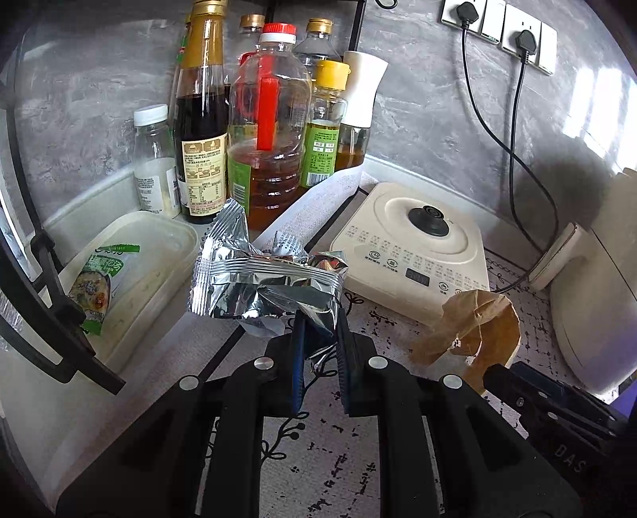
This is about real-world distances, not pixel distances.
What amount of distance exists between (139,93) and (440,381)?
1.207 ft

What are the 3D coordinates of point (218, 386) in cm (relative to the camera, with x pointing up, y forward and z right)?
(-4.5, 7.1, -3.4)

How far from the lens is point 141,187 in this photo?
21.4 centimetres

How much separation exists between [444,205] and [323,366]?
0.297 metres

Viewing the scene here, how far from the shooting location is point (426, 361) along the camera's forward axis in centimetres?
16.9

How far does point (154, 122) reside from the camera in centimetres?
18.0

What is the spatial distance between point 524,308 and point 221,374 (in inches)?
13.94

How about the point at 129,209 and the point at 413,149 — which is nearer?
the point at 129,209

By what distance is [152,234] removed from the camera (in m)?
0.211

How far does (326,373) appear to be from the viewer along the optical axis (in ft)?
0.528

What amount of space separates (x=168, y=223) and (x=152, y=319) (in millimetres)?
113

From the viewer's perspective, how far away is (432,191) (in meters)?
0.338

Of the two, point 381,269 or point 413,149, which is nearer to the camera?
point 381,269

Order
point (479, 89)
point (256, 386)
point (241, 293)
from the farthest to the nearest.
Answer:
point (479, 89) > point (241, 293) > point (256, 386)

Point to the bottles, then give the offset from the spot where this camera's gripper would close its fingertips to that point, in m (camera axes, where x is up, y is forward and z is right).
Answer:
[259,132], offset (0.145, 0.065, -0.052)

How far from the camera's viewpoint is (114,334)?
126 millimetres

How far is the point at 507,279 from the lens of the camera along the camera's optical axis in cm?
27.5

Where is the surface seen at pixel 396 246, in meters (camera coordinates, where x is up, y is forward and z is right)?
(0.010, 0.239, 0.079)
